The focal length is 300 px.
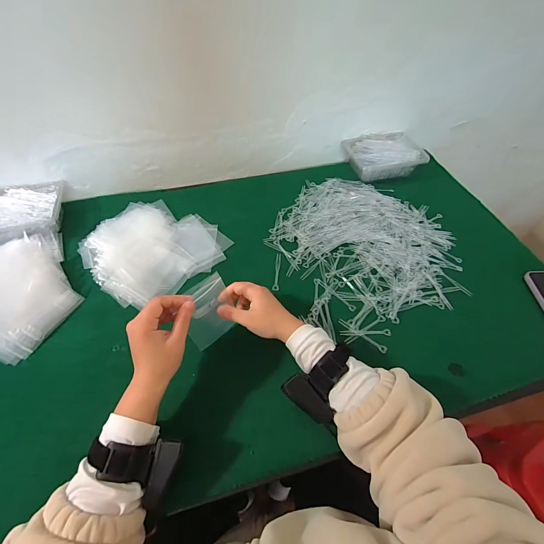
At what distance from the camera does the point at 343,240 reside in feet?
1.976

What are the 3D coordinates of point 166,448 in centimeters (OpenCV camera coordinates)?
(-12.4, 20.6, 35.1)

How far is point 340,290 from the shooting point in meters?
0.542

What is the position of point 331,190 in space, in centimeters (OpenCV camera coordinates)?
(13.8, -18.9, 69.1)

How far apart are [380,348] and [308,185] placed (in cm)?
41.2

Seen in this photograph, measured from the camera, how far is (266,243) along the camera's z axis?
605 mm

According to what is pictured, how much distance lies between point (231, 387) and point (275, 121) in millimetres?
547

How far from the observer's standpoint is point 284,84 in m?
0.604

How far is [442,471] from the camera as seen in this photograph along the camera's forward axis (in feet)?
0.908

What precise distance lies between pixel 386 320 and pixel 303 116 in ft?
1.561

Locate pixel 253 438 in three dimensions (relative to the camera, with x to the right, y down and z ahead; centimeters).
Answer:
(-2.5, 22.4, 40.0)

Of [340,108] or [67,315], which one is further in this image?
[340,108]

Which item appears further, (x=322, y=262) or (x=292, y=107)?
(x=292, y=107)

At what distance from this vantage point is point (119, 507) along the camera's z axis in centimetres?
31.1

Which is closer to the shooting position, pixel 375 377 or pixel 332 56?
pixel 375 377

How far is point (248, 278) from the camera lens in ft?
1.816

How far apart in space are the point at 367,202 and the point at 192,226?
387 millimetres

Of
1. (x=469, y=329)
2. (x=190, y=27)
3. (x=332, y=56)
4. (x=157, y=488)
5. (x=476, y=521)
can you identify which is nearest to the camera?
(x=476, y=521)

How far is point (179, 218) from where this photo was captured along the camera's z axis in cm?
63.6

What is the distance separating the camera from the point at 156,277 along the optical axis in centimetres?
54.3

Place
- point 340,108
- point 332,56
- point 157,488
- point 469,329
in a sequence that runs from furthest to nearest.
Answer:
point 340,108, point 332,56, point 469,329, point 157,488

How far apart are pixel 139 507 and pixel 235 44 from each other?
2.367 feet

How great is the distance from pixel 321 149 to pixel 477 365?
563mm
